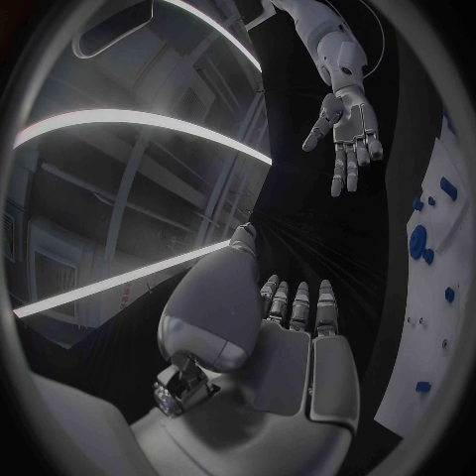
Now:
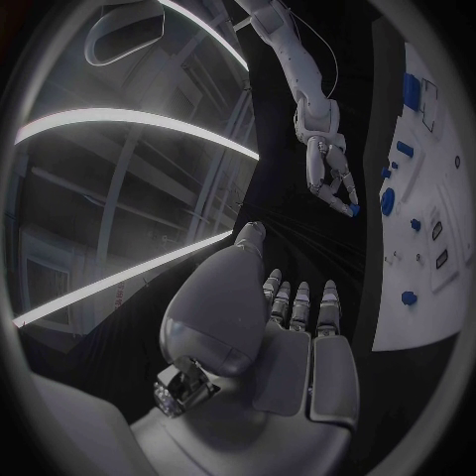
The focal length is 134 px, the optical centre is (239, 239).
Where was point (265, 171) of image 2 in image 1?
[277, 175]
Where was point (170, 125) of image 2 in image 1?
[180, 127]
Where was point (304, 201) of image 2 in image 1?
[318, 213]
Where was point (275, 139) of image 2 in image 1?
[288, 144]
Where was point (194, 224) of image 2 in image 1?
[204, 227]
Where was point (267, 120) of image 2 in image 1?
[280, 124]
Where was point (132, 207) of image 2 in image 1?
[142, 208]
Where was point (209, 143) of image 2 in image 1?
[221, 145]
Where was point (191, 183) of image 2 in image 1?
[202, 186]
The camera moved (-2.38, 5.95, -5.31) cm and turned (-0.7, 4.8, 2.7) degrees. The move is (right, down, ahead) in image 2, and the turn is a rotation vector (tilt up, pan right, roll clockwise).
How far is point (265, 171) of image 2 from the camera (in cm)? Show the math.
Match in image 1: (277, 175)
Lens distortion: too large to triangulate
Estimated depth ≈ 166.3 cm
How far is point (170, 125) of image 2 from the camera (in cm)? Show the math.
Match in image 1: (180, 127)
Lens distortion: too large to triangulate
Estimated depth ≈ 124.7 cm
